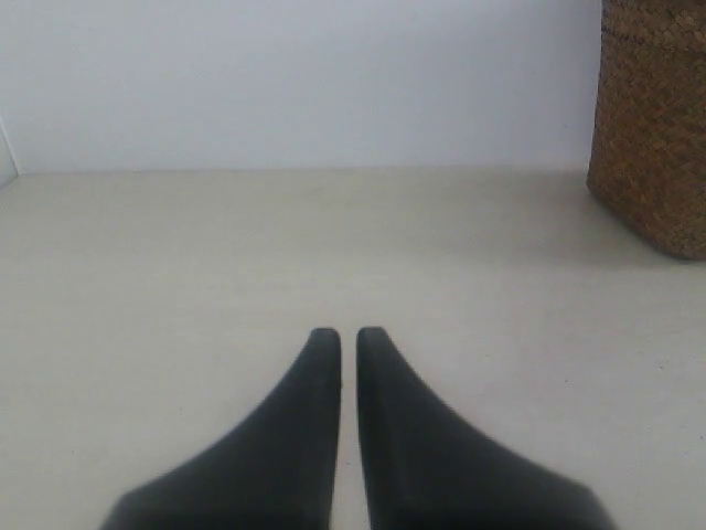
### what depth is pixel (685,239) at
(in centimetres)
45.5 cm

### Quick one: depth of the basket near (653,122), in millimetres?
439 mm

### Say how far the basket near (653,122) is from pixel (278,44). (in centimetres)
38.2 cm

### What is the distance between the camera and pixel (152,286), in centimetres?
47.1 cm

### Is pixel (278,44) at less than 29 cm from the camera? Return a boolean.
False

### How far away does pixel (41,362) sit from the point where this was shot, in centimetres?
39.4 cm

